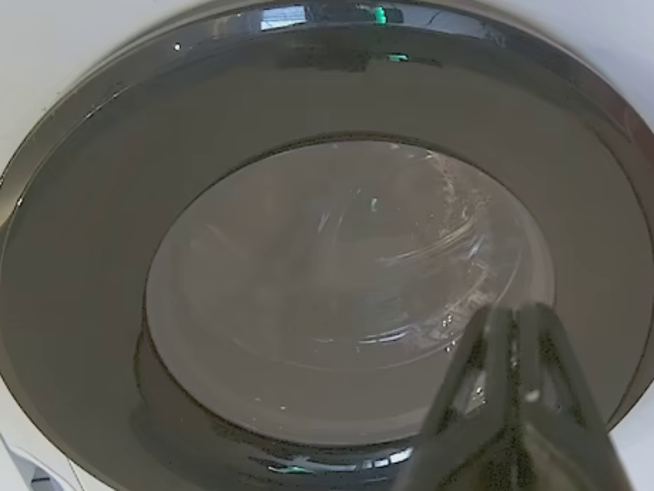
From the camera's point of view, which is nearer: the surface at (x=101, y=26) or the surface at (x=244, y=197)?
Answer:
The surface at (x=101, y=26).
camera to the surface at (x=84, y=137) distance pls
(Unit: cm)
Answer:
43.1 cm.
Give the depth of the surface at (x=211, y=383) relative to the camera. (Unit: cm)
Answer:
60.3 cm.
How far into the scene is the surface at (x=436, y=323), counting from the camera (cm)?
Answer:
58.5 cm.
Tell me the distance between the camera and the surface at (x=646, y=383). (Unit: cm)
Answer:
54.4 cm.
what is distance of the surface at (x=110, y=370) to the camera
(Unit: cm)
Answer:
54.4 cm.
